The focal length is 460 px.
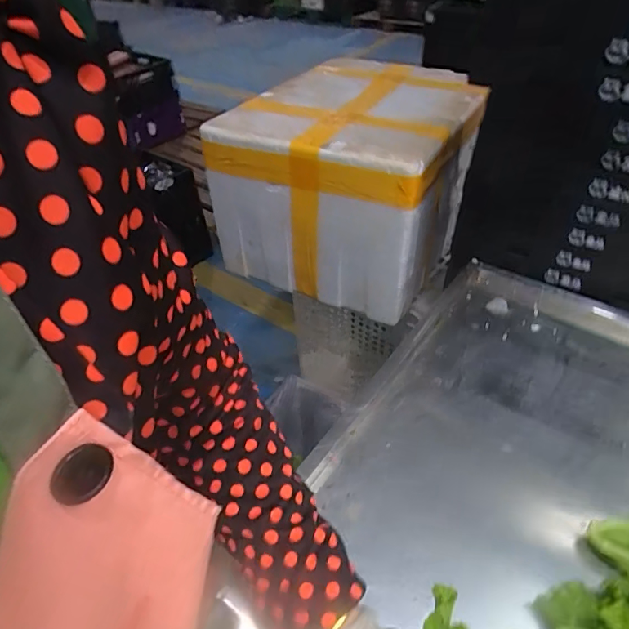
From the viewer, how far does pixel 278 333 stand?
1.767 metres

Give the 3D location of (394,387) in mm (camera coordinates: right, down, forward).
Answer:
(108, 98, 626)

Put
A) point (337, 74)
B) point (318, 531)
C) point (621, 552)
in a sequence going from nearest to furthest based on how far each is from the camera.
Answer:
point (318, 531), point (621, 552), point (337, 74)

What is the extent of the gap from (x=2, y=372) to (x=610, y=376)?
0.684m

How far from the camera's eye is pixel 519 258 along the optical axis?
74.2 cm

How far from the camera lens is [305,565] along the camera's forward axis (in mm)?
324

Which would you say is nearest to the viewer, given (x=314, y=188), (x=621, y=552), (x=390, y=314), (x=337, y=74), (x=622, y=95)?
(x=621, y=552)

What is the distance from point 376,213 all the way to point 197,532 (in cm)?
66.4

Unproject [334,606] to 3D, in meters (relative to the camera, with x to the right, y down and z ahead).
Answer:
(0.014, 0.197, 0.314)

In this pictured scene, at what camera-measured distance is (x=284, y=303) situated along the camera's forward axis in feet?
6.170

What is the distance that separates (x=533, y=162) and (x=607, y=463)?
0.423 m

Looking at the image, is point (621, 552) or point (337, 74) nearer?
point (621, 552)

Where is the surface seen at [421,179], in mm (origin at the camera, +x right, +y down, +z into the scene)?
(173, -220, 756)

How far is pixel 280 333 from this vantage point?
1.771 metres

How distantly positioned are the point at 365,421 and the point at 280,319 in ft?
4.245

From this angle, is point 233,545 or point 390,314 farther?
point 390,314

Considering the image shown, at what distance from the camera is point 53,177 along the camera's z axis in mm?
160

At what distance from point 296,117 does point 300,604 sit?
841mm

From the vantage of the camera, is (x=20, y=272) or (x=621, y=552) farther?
(x=621, y=552)

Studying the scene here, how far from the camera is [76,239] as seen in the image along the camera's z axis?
16.5 centimetres

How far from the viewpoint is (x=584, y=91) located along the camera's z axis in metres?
0.574

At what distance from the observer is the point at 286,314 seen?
6.083ft

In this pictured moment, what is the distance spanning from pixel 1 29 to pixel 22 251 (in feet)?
0.239
